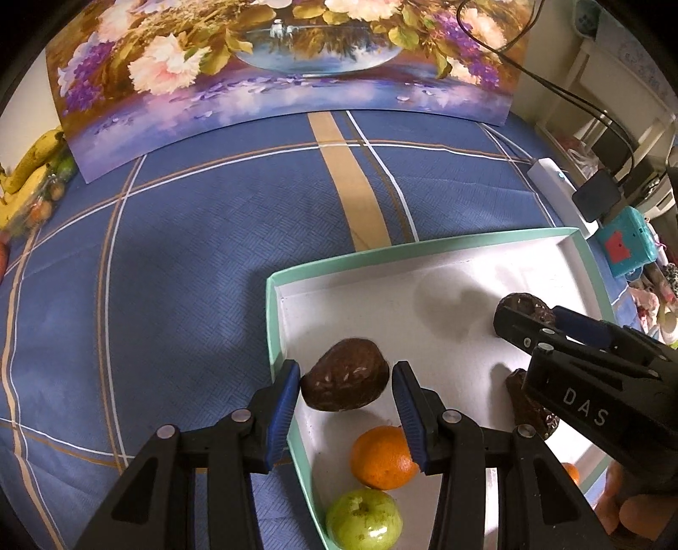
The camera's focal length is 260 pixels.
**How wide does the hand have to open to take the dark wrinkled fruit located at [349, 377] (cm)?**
4.1 centimeters.

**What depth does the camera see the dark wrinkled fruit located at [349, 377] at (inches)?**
4.3 inches.

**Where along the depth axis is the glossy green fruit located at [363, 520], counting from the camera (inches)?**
3.1 inches.

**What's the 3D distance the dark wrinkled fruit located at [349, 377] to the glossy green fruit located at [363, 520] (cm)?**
6.6 centimeters.

